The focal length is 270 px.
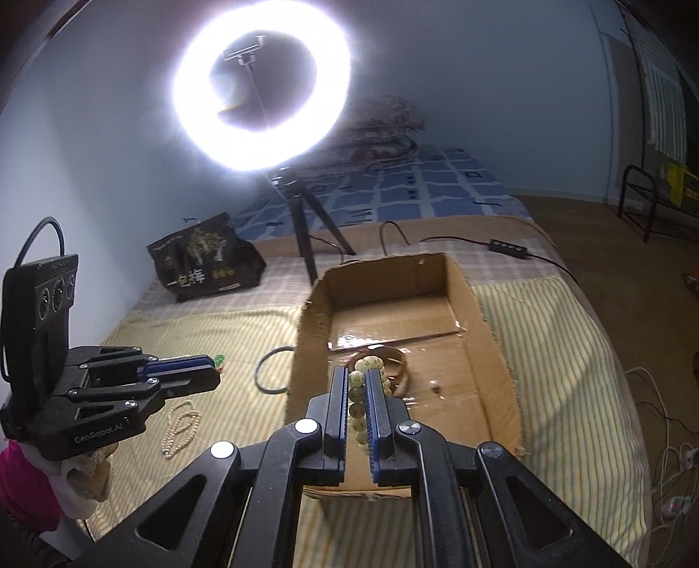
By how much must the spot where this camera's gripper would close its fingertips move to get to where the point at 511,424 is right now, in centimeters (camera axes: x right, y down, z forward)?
(11.7, 5.3, 2.9)

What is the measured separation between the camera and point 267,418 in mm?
264

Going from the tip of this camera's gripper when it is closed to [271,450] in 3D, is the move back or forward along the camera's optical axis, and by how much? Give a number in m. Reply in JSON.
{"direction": "back", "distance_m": 0.062}

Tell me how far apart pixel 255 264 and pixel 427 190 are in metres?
0.551

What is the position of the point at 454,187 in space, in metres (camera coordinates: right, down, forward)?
(0.316, -0.357, 0.731)

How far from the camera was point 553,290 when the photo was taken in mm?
294

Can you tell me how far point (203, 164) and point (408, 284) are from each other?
35.89 inches

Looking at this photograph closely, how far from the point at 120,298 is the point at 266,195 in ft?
2.601

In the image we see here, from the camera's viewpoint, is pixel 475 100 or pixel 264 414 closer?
pixel 264 414

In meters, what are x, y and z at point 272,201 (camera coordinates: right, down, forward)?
(-0.313, -0.406, 0.986)

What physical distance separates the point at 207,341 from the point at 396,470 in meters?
0.402

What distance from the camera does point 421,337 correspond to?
296mm

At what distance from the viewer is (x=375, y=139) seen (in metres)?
0.942

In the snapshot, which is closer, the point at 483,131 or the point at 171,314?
the point at 171,314

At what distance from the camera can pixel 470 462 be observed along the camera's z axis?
0.064 meters

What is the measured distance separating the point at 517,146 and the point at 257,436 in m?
1.814

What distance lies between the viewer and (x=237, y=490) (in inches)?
2.26

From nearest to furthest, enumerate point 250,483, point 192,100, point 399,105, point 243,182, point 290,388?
point 250,483
point 290,388
point 192,100
point 399,105
point 243,182

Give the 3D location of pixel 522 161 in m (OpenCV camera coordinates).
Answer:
(1.056, -0.878, 1.242)

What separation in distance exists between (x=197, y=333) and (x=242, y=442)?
0.236 meters

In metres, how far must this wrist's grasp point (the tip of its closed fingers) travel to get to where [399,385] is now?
0.140

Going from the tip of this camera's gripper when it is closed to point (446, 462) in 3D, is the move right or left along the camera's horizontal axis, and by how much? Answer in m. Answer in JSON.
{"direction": "right", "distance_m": 0.025}

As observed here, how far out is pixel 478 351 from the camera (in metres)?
0.239

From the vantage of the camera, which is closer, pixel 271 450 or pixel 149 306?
pixel 271 450

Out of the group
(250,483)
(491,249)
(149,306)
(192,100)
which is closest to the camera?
(250,483)

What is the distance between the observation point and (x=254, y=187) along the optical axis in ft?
3.680

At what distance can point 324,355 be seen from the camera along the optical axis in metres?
0.300
